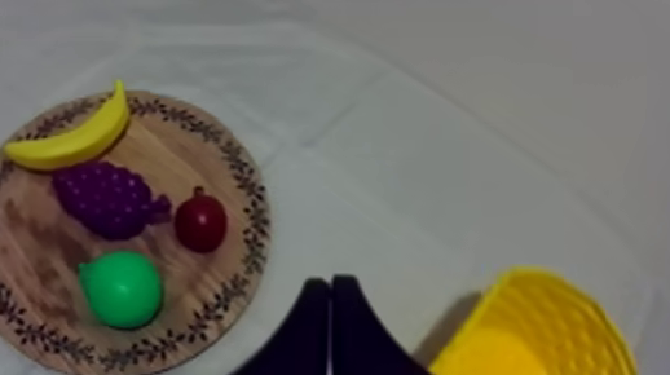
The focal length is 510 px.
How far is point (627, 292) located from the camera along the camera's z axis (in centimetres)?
52.1

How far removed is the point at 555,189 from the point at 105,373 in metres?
0.528

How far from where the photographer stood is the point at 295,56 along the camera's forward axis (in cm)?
59.7

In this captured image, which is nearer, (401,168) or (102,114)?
(102,114)

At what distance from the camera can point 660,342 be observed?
0.491 m

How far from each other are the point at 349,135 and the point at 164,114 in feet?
0.662

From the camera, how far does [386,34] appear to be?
61.6cm

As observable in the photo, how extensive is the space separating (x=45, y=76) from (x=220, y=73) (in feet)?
0.692

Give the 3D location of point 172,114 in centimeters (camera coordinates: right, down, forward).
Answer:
(-17.1, -7.6, 50.7)

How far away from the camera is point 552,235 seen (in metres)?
0.541

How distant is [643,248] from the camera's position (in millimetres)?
550

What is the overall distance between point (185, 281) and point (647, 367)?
50.7cm

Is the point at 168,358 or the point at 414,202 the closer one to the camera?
the point at 168,358

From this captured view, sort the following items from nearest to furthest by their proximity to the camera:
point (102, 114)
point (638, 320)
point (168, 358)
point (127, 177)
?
point (168, 358), point (127, 177), point (102, 114), point (638, 320)

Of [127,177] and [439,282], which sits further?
[439,282]

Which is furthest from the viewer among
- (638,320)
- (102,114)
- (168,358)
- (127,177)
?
(638,320)

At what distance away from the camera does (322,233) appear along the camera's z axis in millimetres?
483

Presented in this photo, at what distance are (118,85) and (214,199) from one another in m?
0.176

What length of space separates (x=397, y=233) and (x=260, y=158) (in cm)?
15.8

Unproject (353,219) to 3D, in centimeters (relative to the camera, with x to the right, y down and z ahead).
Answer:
(1.9, 3.1, 49.9)

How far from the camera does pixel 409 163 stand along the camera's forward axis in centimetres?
55.0

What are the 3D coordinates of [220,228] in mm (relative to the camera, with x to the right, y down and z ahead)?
(-99, 35, 427)

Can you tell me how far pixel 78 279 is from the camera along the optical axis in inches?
15.72
